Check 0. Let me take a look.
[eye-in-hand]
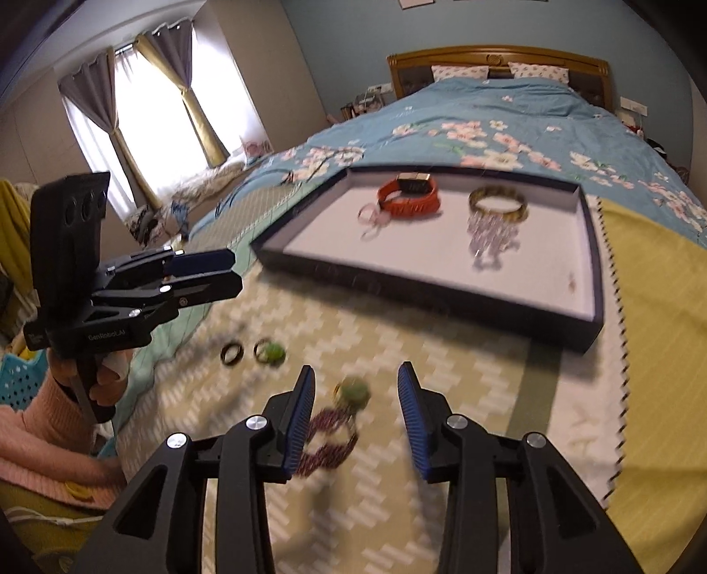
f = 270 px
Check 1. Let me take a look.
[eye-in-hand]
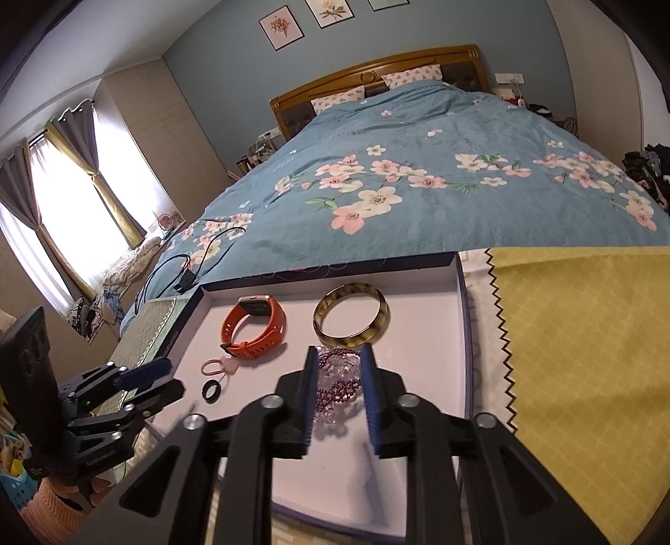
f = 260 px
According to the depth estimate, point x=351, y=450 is 5.4 inches from the camera.
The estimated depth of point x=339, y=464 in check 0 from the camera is 5.0 inches.
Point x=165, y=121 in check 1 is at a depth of 68.6 inches.
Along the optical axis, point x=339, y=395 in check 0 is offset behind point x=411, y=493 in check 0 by 1.9 inches.
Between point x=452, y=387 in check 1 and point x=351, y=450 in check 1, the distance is 2.9 inches.
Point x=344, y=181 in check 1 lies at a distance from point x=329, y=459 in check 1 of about 22.2 inches.
